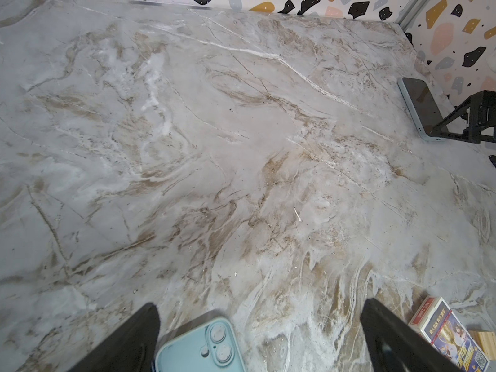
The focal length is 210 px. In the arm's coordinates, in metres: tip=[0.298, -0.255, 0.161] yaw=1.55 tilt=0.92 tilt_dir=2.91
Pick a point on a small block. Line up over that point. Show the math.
Small block: at (485, 344)
Spot straight below the gripper: (221, 306)
Gap right in the picture ≈ 0.352 m
Gap up in the picture ≈ -0.050 m
Picture right, in the arm's axes = (cos(yaw), sin(yaw)) = (cos(1.55), sin(1.55)) = (0.021, 1.000)
Picture up, in the arm's axes = (-sin(yaw), cos(yaw)) = (-1.000, 0.021)
Move = gap right * picture right + gap up * picture up = 0.352 * (0.021, 1.000) + (-0.050) * (-1.000, 0.021) = (0.057, 0.351) m
New position = tip + move = (0.298, -0.255) + (0.057, 0.351) = (0.355, 0.096) m
Length of the move = sqrt(0.057^2 + 0.351^2) = 0.356 m
Already lined up (within 0.02 m)? 0.356 >= 0.02, so no
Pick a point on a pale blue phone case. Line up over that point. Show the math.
Pale blue phone case: at (188, 351)
Spot straight below the gripper: (221, 306)
Gap right in the picture ≈ -0.030 m
Gap up in the picture ≈ -0.037 m
Picture right, in the arm's axes = (cos(yaw), sin(yaw)) = (cos(1.55), sin(1.55)) = (0.021, 1.000)
Picture up, in the arm's axes = (-sin(yaw), cos(yaw)) = (-1.000, 0.021)
Move = gap right * picture right + gap up * picture up = -0.030 * (0.021, 1.000) + (-0.037) * (-1.000, 0.021) = (0.036, -0.031) m
New position = tip + move = (0.298, -0.255) + (0.036, -0.031) = (0.334, -0.286) m
Length of the move = sqrt(0.036^2 + (-0.031)^2) = 0.048 m
Already lined up (within 0.02 m)? 0.048 >= 0.02, so no
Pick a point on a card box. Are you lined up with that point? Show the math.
Card box: at (442, 332)
Spot straight below the gripper: (221, 306)
Gap right in the picture ≈ 0.275 m
Gap up in the picture ≈ -0.032 m
Picture right, in the arm's axes = (cos(yaw), sin(yaw)) = (cos(1.55), sin(1.55)) = (0.021, 1.000)
Picture up, in the arm's axes = (-sin(yaw), cos(yaw)) = (-1.000, 0.021)
Move = gap right * picture right + gap up * picture up = 0.275 * (0.021, 1.000) + (-0.032) * (-1.000, 0.021) = (0.038, 0.274) m
New position = tip + move = (0.298, -0.255) + (0.038, 0.274) = (0.336, 0.019) m
Length of the move = sqrt(0.038^2 + 0.274^2) = 0.277 m
Lined up (within 0.02 m)? 0.277 >= 0.02, so no
